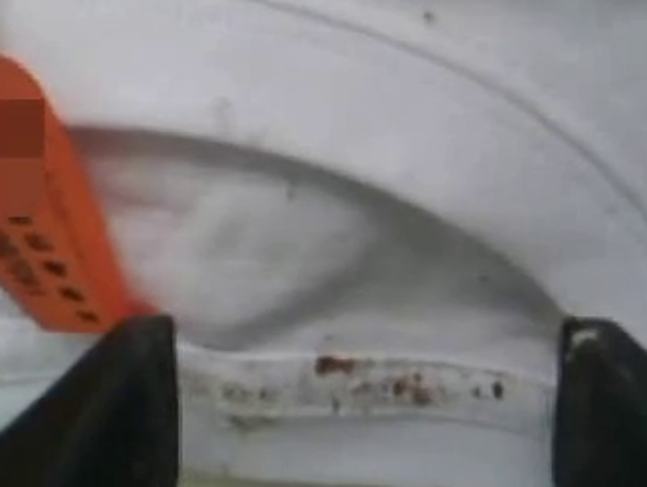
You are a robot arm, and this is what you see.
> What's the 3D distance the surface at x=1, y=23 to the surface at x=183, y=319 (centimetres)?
4.5
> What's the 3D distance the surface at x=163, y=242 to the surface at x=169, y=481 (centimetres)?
2.9
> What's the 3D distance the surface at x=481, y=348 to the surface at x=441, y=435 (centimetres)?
1.6
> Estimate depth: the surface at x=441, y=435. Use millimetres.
151
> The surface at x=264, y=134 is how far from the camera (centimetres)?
11.9
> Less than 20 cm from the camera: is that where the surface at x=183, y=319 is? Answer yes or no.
yes
